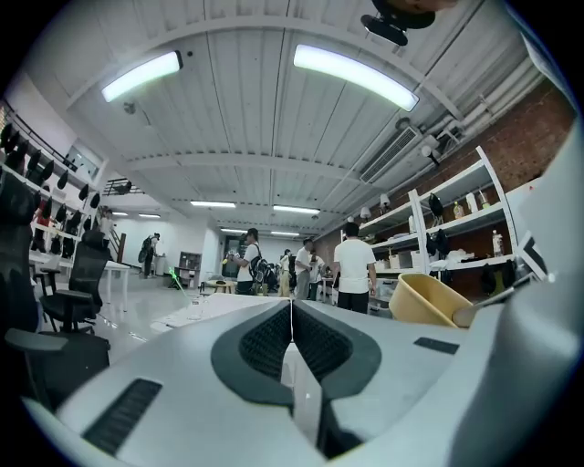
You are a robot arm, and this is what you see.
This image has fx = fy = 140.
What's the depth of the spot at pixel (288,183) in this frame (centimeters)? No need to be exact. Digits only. 324
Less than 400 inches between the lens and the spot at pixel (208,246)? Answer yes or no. Yes.
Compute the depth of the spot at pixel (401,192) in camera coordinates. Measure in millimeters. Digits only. 2415
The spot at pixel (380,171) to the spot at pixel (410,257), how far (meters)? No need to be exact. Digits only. 1.55
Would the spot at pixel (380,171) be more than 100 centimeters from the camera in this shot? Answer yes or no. Yes.
